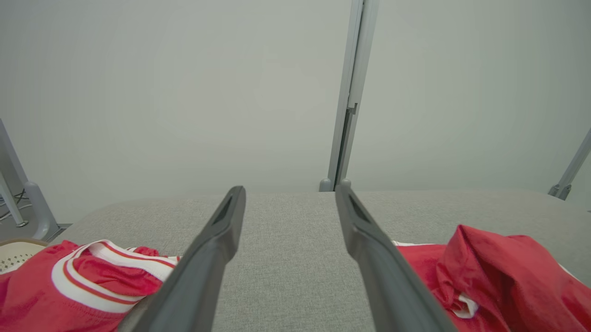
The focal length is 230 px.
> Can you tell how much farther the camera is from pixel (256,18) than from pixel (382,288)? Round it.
51 cm, approximately.
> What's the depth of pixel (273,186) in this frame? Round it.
Close to 79 cm.
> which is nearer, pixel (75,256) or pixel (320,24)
Pixel (75,256) is nearer the lens.
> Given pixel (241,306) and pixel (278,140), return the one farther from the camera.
Pixel (278,140) is more distant.
